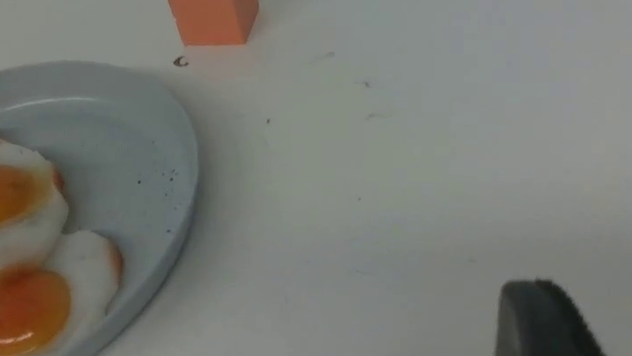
Between the surface at (433, 329) and the surface at (74, 220), what's the distance? Answer in inches. Just the number.
6.3
From where this photo was taken, how far away is the surface at (276, 281)? Answer in inches. Just the number.
12.0
How far is it from the surface at (562, 24) over to the surface at (589, 170)? Answer in inches. Just the number.
3.7
What depth would a depth sensor at the camera report for the surface at (433, 329)? Answer in inches. Just the number.
11.1
farther from camera: the surface at (488, 350) than the surface at (74, 220)? Answer yes or no.
no
Estimate the camera's range to the surface at (562, 24). Answer in inches. Just the number.
14.9
Tell me the distance between the camera and the surface at (463, 211). Answer in inches. Just the number.
12.3
